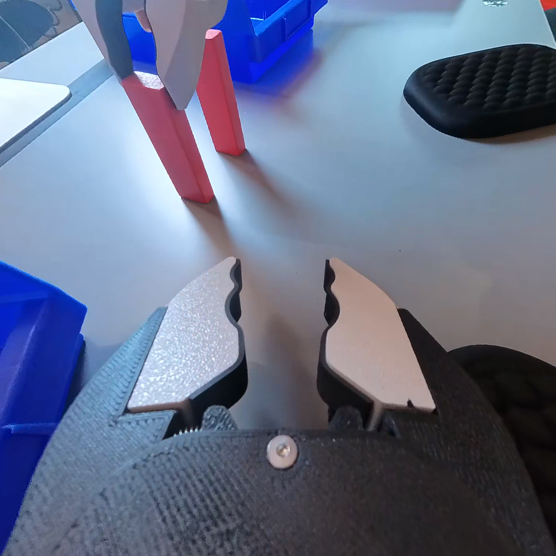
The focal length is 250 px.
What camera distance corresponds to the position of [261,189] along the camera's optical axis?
23.1 cm

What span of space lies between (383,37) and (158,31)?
1.272ft

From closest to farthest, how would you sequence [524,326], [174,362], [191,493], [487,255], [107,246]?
[191,493] → [174,362] → [524,326] → [487,255] → [107,246]

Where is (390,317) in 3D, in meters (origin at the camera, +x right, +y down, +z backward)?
(0.039, 0.014, -0.088)

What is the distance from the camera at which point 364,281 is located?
0.106 metres

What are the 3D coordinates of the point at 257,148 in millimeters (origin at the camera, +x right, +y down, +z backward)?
(-20, -133, -261)

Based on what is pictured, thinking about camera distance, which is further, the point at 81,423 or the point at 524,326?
the point at 524,326

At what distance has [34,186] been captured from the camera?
0.256m

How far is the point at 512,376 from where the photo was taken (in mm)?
125

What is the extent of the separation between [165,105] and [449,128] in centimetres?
25.4

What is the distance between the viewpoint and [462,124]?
235 millimetres

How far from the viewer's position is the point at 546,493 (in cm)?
10.2

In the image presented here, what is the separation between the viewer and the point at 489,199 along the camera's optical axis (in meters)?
0.205

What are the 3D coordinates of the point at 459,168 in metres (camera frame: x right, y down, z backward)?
(0.164, -0.099, -0.225)

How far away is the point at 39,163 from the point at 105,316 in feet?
0.716

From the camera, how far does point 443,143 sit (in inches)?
9.54

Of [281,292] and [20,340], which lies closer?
[20,340]

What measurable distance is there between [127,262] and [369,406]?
20.3 cm

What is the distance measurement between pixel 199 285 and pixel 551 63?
425 millimetres

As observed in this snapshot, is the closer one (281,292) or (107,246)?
(281,292)

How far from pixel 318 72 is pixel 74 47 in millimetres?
409

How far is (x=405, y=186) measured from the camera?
0.220m

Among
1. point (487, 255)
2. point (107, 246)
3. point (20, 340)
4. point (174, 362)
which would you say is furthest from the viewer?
point (107, 246)
